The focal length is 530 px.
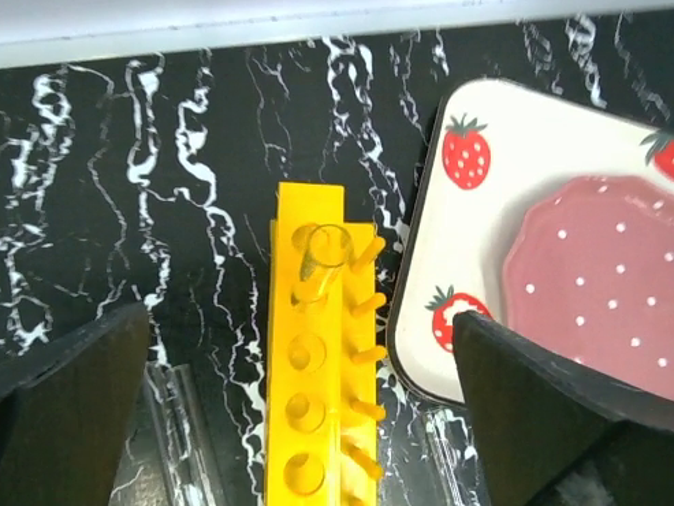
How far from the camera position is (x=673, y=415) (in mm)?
83

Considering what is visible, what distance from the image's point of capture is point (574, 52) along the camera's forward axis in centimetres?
47.7

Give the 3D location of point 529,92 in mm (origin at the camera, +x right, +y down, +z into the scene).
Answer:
(158, -132, 445)

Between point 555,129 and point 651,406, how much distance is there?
40.3 centimetres

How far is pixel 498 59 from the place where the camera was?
46.4cm

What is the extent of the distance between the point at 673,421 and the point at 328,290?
0.232 meters

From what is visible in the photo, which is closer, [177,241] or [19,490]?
[19,490]

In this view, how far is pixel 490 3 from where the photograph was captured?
1.565ft

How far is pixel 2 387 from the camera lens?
8.3 centimetres

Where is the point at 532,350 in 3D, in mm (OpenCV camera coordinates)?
(41, 21, 115)

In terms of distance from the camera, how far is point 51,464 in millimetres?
91

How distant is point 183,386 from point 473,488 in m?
0.216

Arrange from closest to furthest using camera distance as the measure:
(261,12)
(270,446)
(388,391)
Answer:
(270,446)
(388,391)
(261,12)

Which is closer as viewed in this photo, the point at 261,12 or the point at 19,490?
the point at 19,490

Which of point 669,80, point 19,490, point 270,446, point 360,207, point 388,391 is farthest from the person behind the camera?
point 669,80

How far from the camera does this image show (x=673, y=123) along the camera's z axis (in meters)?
0.473

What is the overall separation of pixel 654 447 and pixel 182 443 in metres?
0.340

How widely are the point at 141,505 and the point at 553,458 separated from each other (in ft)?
1.081

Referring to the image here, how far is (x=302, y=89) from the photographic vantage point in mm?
432

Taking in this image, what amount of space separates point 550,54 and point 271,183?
27.3 cm

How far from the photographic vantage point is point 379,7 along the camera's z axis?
18.06 inches

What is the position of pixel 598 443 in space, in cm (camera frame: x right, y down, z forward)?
(3.9, 2.8, 8.0)

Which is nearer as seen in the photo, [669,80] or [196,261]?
[196,261]
